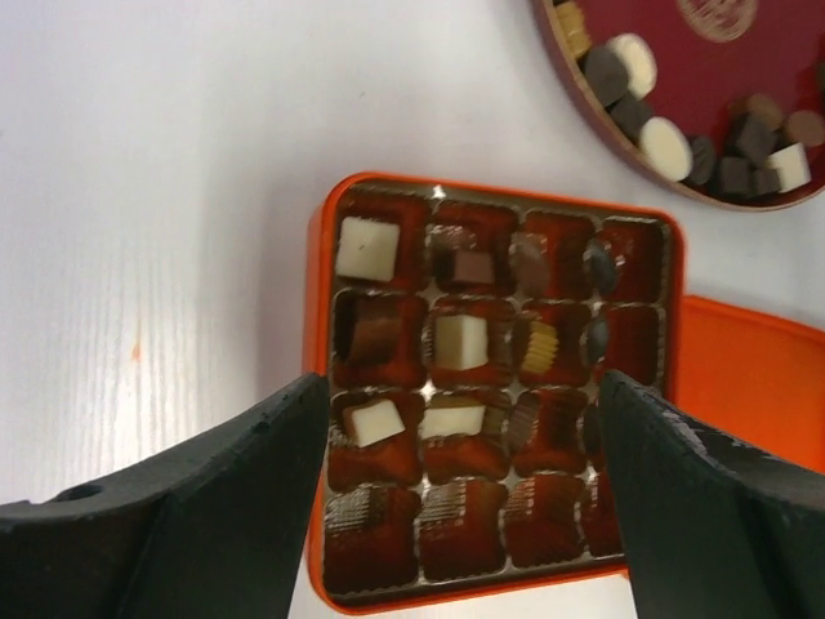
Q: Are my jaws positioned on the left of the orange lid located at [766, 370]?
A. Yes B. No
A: A. Yes
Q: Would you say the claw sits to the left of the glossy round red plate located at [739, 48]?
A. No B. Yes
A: B. Yes
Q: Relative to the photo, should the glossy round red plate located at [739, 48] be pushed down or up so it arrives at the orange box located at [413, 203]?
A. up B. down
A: B. down
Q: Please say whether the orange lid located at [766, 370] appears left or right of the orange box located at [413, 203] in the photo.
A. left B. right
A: B. right
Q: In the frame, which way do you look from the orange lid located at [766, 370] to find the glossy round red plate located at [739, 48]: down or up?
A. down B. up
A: B. up
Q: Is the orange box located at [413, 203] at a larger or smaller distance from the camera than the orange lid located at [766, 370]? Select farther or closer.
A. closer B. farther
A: A. closer
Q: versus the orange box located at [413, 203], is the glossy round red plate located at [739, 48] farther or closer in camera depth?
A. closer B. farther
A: B. farther
